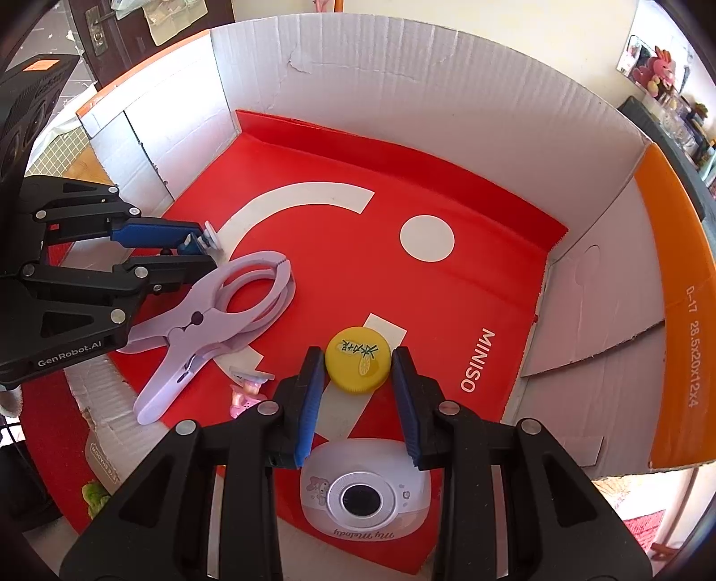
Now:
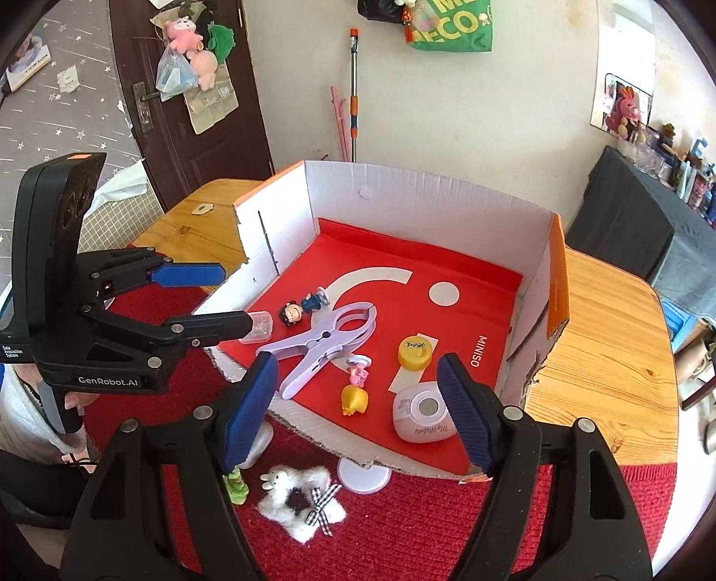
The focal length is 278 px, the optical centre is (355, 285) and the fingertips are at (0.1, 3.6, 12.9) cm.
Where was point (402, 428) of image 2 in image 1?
[315, 519]
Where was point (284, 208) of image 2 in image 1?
[175, 102]
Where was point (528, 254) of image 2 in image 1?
[586, 196]
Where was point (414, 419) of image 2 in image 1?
[332, 517]
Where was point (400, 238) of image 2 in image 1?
[359, 135]
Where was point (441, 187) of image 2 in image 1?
[435, 49]
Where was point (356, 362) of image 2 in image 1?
[244, 379]
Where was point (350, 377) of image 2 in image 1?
[231, 406]
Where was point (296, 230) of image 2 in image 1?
[199, 132]
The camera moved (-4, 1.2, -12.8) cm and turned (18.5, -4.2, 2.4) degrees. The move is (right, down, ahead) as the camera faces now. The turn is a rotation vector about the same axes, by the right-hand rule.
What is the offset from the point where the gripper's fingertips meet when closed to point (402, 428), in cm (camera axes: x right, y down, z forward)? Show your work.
Same point in image 1: (315, 519)
Lens distortion: too large to triangulate
Depth ~ 17.7 cm
Right of the camera ~ 3.3 cm
Down from the camera ~ 10.2 cm
Offset = (right, down, depth) - fingertips = (3.3, 10.2, 17.7) - (0.1, 3.6, 12.9) = (3.2, 6.6, 4.8) cm
Between the fingers? no
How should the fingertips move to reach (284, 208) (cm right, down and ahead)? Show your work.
Same point in image 1: (175, 102)
Lens distortion: too large to triangulate
Depth ~ 30.7 cm
Right of the camera ~ -8.3 cm
Down from the camera ~ -8.9 cm
Offset = (right, down, depth) - fingertips = (-8.3, -8.9, 30.7) - (0.1, 3.6, 12.9) = (-8.4, -12.5, 17.8) cm
Between the fingers? no
